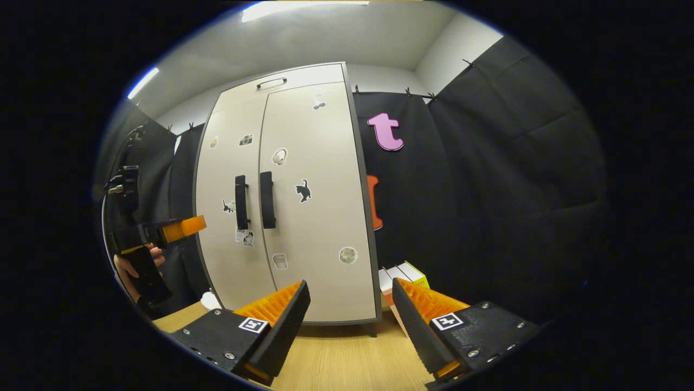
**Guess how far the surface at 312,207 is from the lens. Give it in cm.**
39.3 cm

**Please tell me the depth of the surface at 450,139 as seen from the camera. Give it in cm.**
86.4 cm

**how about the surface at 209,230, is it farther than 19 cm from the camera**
yes

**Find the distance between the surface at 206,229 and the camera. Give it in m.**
0.383 m

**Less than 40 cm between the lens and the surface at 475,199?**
no

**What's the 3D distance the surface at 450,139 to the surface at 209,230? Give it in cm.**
125.6 cm

